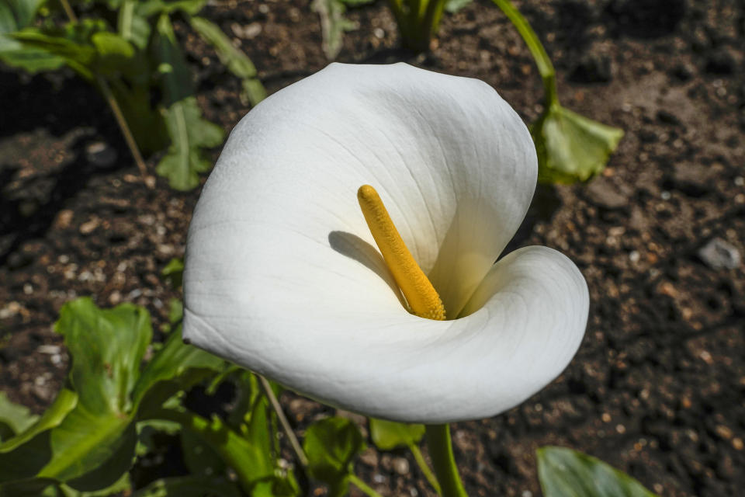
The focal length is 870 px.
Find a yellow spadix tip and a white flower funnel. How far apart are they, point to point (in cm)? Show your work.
Yellow spadix tip: at (399, 258), depth ≈ 26.9 cm
White flower funnel: at (332, 265), depth ≈ 25.8 cm
Gap across the image ≈ 2.0 cm
Depth gap = 26.9 - 25.8 = 1.1 cm
Straight-line distance = sqrt(gap across the image^2 + depth gap^2) = sqrt(2.0^2 + 1.1^2) = 2.3 cm
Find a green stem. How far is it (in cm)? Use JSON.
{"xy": [123, 127], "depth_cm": 49.9}
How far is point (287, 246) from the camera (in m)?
0.249
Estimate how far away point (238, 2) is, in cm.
62.8
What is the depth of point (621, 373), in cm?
45.1
